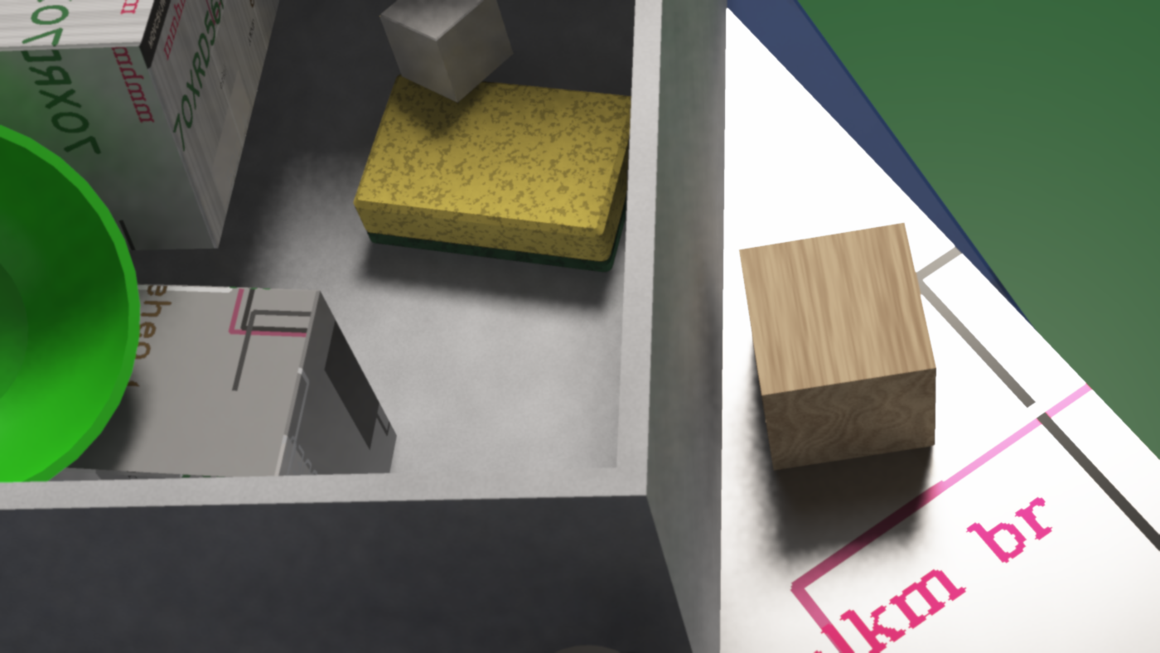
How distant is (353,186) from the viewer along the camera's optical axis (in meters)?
0.661

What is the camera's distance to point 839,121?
647 millimetres

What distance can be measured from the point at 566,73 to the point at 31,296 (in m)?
0.219

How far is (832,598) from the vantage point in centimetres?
56.3

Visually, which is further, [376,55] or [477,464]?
[376,55]

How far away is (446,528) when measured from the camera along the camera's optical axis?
1.381 feet

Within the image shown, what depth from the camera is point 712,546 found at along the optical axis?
0.546 metres

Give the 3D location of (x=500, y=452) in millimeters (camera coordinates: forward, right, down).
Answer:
(600, -25, 40)

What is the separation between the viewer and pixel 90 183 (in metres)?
0.547

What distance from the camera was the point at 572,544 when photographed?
1.397ft

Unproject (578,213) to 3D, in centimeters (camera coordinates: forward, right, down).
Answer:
(61.1, 0.0, -3.6)

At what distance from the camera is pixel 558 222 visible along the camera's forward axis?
0.610 m

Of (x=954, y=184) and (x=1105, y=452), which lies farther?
(x=954, y=184)

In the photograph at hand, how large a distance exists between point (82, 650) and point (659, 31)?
0.221 metres

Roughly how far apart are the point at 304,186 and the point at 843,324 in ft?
0.694

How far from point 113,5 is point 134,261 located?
0.160m

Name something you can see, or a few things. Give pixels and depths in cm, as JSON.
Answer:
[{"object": "sponge", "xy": [500, 174], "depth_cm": 62.3}]
